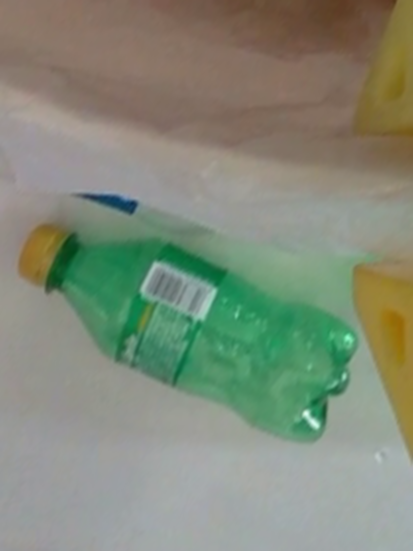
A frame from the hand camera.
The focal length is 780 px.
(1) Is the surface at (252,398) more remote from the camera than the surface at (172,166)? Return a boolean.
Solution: True
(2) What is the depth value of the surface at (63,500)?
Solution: 43.9 cm
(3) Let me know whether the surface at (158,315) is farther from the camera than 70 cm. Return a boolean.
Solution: False
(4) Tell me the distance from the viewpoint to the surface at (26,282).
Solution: 40.1 cm
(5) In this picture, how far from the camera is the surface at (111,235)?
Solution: 38.1 cm
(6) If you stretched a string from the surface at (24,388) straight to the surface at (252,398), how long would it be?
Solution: 13.8 cm
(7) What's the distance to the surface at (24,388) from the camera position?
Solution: 42.0 cm
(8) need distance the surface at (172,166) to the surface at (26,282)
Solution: 32.8 cm
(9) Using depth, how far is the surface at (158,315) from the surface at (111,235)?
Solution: 5.9 cm
